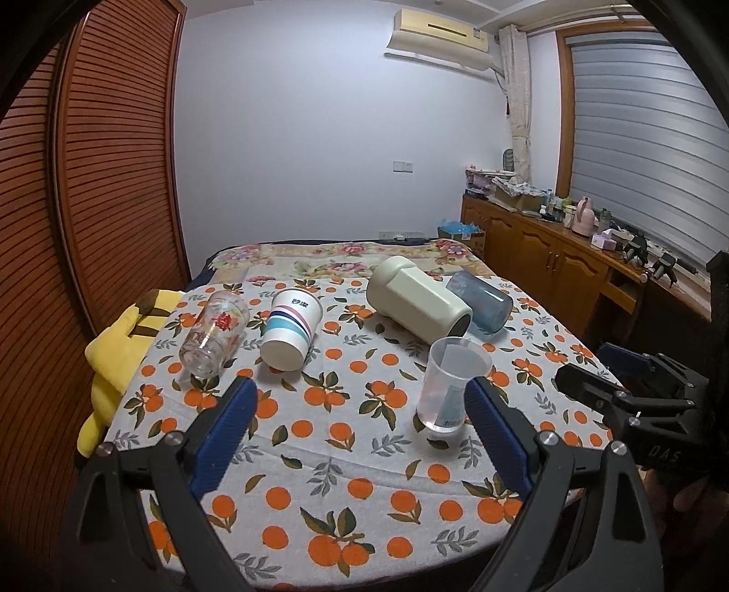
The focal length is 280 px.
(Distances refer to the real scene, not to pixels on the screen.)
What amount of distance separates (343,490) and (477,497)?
0.375 ft

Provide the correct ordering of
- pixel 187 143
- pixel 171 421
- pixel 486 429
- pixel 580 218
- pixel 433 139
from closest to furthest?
pixel 486 429
pixel 171 421
pixel 580 218
pixel 187 143
pixel 433 139

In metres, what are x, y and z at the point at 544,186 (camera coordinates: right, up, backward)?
(1.442, 0.911, -1.735)

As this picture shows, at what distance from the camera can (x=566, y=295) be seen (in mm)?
1285

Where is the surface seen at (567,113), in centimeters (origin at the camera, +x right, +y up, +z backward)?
(148.4, 136.4, -125.4)

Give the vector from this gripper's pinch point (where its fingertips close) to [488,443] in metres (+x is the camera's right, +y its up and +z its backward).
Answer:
(0.046, -0.017, 0.045)

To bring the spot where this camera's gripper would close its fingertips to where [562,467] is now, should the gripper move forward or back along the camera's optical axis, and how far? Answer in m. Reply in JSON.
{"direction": "back", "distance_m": 0.078}

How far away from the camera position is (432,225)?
2.393 m

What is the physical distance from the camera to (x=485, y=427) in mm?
89

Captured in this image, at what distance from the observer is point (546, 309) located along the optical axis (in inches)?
56.86

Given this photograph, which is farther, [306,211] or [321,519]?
[306,211]

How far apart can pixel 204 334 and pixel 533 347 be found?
1.467 feet

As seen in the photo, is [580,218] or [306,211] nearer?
[580,218]

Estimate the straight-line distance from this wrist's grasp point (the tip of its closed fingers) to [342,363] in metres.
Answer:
0.203

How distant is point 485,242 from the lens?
2029 mm

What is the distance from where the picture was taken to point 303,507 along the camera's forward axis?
0.172 meters

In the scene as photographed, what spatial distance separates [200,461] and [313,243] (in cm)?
154.1

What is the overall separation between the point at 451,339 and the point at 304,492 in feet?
0.617

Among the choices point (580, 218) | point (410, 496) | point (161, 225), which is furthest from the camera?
point (580, 218)

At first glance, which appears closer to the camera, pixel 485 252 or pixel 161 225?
pixel 161 225

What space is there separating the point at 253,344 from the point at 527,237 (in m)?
1.780

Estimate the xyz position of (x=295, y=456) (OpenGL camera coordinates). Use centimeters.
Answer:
(-5.8, -13.6, -21.4)

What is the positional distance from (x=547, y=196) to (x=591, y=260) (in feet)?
2.605

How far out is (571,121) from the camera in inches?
50.24

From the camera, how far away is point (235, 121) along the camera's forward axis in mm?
1625

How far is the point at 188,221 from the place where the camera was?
6.313 feet

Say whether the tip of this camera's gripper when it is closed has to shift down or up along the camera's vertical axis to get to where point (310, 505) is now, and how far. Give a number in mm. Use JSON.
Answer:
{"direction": "down", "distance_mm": 125}
